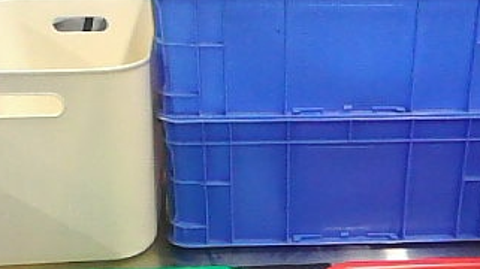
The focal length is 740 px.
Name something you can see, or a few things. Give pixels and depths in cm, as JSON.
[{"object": "cream plastic storage basket", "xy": [38, 126], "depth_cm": 75.3}]
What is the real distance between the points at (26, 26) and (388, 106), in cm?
57.4
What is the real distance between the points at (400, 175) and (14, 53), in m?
0.60
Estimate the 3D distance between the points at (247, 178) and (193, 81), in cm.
12.7
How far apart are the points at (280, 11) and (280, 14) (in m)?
0.003
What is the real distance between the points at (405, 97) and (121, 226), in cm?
34.3
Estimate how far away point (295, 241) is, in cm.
86.9
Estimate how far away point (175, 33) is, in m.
0.76
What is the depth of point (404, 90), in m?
0.80
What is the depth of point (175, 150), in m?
0.82
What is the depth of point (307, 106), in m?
0.81
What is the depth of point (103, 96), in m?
0.74
